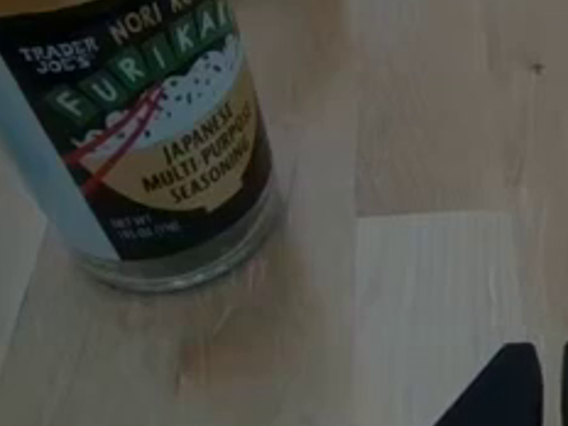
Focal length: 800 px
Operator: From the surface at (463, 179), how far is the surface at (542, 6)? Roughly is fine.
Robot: 89 millimeters
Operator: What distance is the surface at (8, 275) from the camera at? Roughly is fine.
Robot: 237 millimeters
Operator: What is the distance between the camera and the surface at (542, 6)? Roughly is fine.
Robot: 278 millimeters
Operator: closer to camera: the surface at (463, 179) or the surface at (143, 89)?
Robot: the surface at (143, 89)
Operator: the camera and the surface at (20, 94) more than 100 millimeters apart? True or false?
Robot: true
